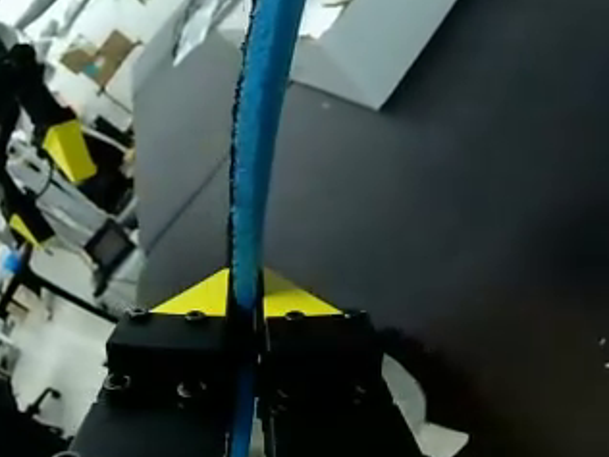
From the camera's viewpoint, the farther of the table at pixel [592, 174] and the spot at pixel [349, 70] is the spot at pixel [349, 70].
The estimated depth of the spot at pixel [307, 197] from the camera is 40.4 cm.
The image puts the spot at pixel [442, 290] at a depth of 25.7 cm.
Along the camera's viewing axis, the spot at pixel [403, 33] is 35.8 cm out.
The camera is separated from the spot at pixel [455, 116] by 31.3 cm.
